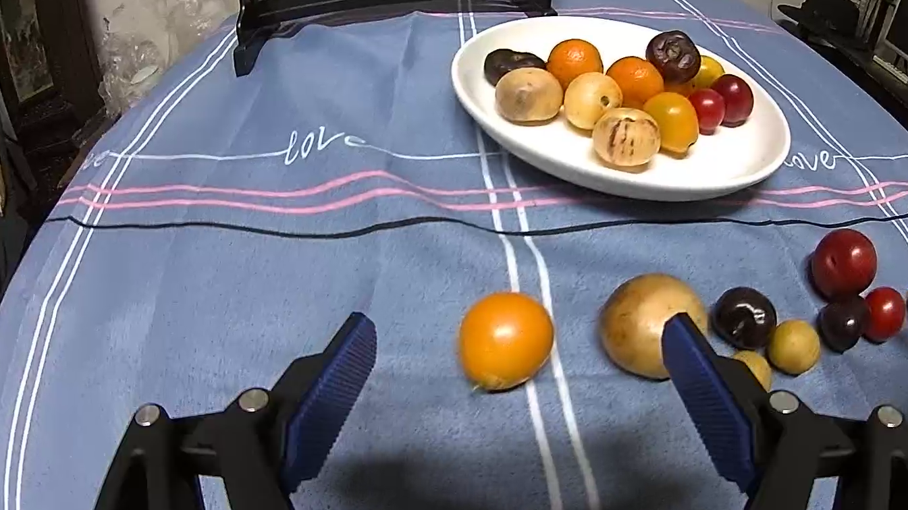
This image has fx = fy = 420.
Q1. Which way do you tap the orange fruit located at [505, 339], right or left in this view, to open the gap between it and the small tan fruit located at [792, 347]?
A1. left

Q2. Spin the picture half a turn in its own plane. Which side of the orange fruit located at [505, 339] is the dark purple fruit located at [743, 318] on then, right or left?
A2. left

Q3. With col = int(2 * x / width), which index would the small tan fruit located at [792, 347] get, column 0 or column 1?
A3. column 1

